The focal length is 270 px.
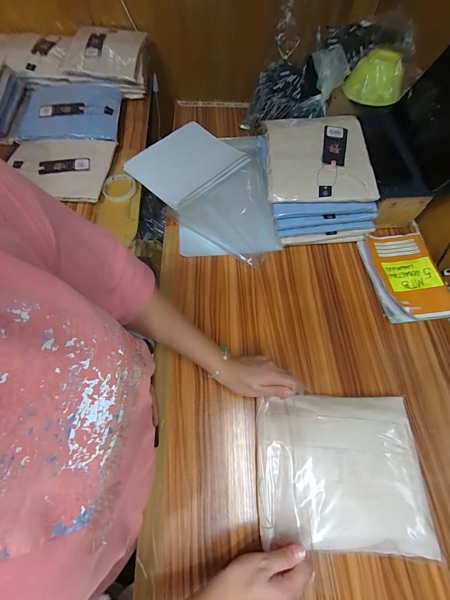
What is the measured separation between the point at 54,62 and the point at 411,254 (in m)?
1.130

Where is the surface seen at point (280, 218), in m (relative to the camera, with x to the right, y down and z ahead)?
(0.115, -0.169, 0.558)

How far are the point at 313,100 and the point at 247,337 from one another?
596 mm

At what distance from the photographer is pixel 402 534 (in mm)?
367

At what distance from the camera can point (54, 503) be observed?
179 mm

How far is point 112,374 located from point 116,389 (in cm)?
1.4

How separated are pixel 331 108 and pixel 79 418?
0.822 metres

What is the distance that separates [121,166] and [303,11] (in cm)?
55.4

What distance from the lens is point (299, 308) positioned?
564 mm

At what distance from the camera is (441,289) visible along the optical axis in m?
0.555

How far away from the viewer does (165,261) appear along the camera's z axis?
60.7 centimetres

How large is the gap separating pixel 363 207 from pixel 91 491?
24.11 inches

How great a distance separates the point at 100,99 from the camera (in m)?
0.786

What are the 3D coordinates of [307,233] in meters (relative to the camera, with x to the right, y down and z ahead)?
(0.178, -0.145, 0.585)

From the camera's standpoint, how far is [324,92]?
639 millimetres

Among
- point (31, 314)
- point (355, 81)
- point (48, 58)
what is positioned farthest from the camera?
point (48, 58)

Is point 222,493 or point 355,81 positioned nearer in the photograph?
point 222,493

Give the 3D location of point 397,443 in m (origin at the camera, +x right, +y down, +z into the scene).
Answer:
(0.267, 0.221, 0.415)

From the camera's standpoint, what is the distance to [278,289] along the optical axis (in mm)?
573

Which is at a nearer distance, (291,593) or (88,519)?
(88,519)

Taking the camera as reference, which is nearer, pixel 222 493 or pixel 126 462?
pixel 126 462

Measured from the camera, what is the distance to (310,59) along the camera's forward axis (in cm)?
63.9

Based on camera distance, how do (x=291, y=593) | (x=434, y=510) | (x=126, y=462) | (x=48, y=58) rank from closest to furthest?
(x=126, y=462) → (x=291, y=593) → (x=434, y=510) → (x=48, y=58)
